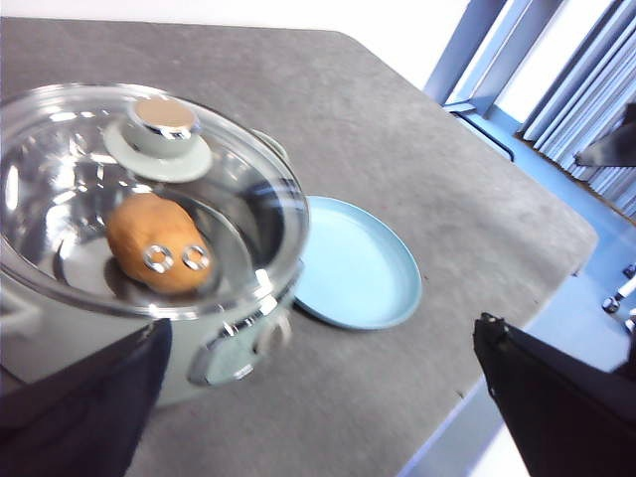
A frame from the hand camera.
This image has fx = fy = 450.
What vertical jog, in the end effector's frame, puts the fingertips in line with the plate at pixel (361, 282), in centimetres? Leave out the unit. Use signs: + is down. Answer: 16.7
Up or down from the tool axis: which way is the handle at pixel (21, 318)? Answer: down
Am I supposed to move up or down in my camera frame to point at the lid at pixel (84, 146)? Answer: up
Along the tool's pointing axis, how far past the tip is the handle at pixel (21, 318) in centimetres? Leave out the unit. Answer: 10.5
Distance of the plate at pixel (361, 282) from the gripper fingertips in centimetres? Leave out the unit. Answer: 41.1
